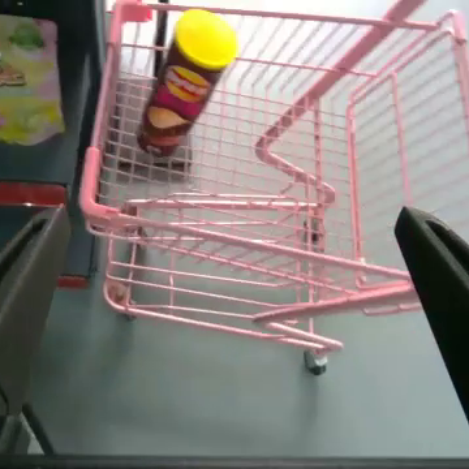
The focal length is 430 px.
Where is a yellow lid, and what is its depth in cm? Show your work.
Pixel: (203, 37)
Opposite edges: (176, 24), (234, 53)
Apparent span = sqrt((234 - 176)^2 + (53 - 24)^2) = 65 px
Real span ≈ 6.6 cm
Distance from the camera = focal length * real span / apparent span = 430 * 6.6 / 65 = 43.7 cm
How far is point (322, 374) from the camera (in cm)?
115.2
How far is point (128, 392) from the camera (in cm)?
107.3
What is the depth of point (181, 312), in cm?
112.1
